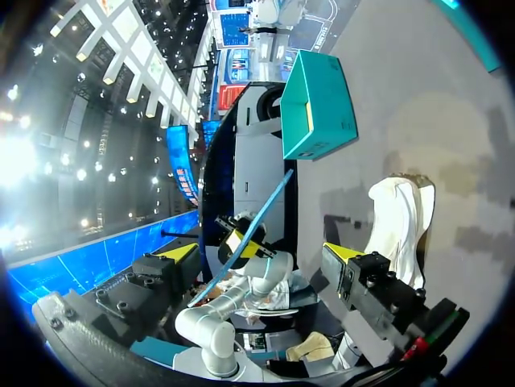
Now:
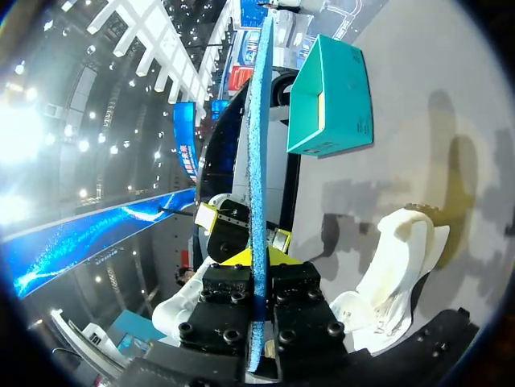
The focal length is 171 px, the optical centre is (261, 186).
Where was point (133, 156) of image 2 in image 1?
[131, 182]
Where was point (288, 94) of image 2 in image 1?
[278, 107]
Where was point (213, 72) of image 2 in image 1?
[201, 93]
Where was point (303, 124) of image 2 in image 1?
[295, 131]
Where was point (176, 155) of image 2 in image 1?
[173, 179]
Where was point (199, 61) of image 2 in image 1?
[187, 84]
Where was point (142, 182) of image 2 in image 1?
[142, 209]
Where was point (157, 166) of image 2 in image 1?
[156, 191]
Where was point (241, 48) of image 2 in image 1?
[226, 67]
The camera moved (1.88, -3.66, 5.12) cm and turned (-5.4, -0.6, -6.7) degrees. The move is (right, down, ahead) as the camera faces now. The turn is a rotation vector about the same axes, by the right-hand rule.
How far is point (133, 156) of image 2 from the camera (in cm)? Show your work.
Match in image 1: (131, 182)
Lens distortion: too large to triangulate
Depth by eye ≈ 463.8 cm
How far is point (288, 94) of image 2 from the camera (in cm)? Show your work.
Match in image 1: (278, 107)
Lens distortion: too large to triangulate
Depth by eye ≈ 253.3 cm
